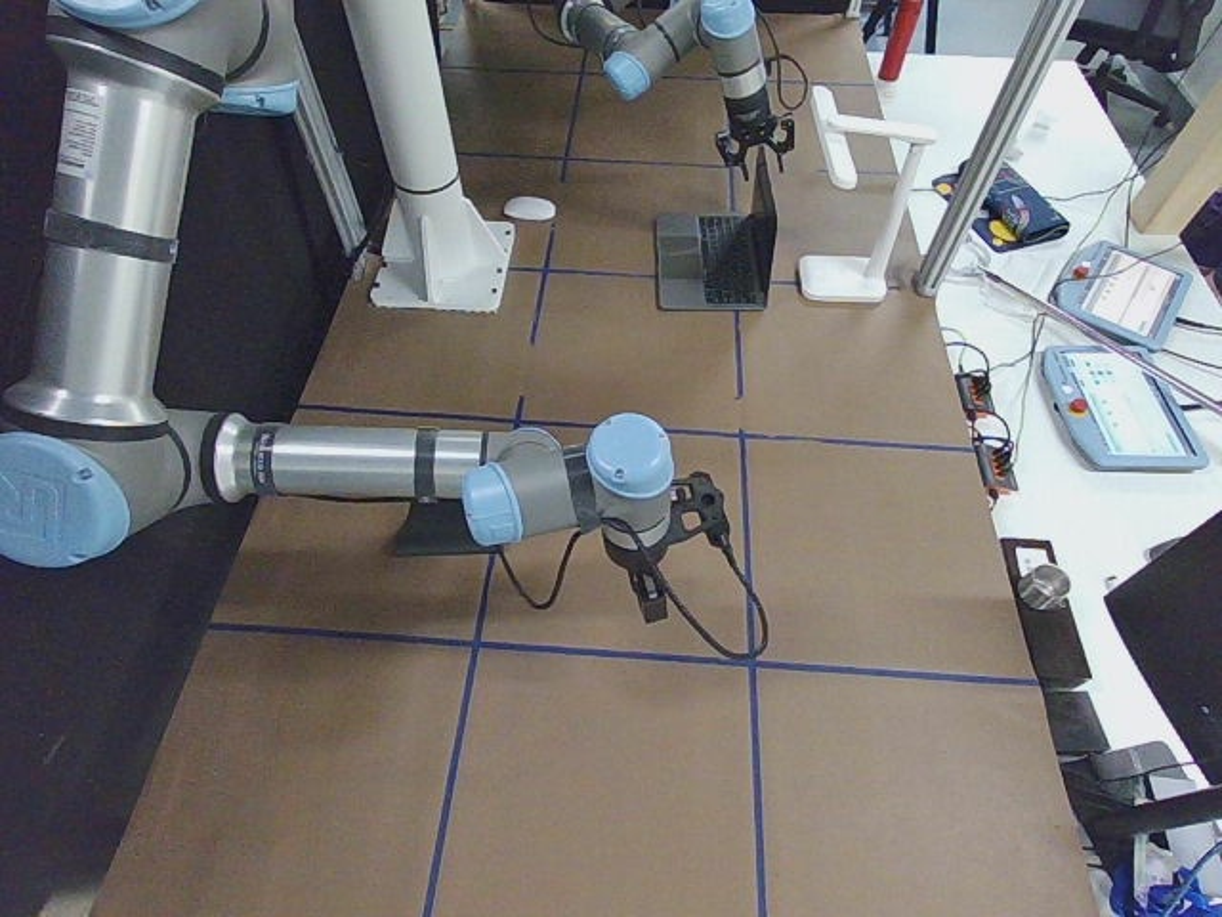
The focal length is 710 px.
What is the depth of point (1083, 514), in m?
1.265
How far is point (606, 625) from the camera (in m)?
1.039
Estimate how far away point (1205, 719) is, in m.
0.881
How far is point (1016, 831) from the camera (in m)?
0.885
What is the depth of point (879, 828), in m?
0.888
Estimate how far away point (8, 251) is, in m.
0.729
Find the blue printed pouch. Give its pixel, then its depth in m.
(1012, 211), 1.719 m
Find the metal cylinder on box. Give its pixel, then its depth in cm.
(1045, 587), 108.2 cm
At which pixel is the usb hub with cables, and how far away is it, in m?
(974, 384), 1.393 m
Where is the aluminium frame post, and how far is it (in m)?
(982, 184), 1.224 m
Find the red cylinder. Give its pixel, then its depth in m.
(902, 31), 1.998 m
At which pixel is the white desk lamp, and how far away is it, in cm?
(863, 277), 144.2 cm
